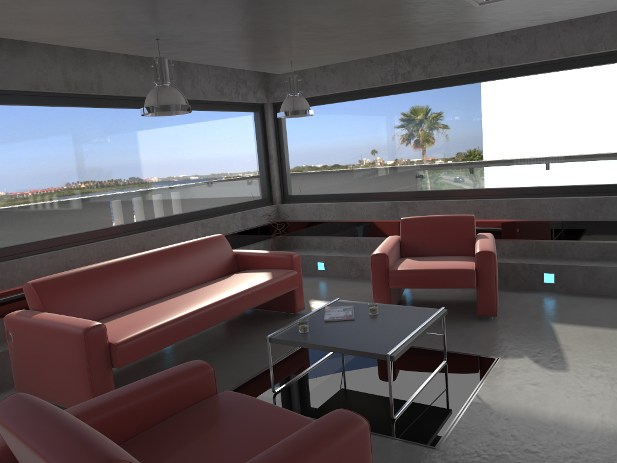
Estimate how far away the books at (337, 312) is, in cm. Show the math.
Opposite edges: (324, 314), (353, 312)
Actual span ≈ 23.0 cm
Span in pixels = √((353 − 324)² + (314 − 312)²) = 29 px
Focal length ≈ 530 px
Distance = focal length × actual span / span in pixels = 530 × 23.0 / 29 = 420.3 cm
